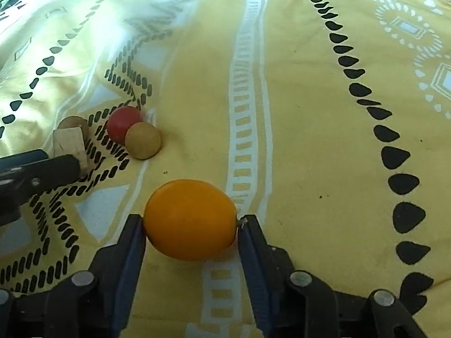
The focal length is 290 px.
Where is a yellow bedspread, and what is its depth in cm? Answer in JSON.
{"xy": [355, 148], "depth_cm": 13.5}
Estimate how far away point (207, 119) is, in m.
0.186
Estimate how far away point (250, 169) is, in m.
0.156
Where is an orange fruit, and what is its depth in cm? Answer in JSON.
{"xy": [189, 218], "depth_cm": 9.9}
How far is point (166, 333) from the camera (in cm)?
10.9
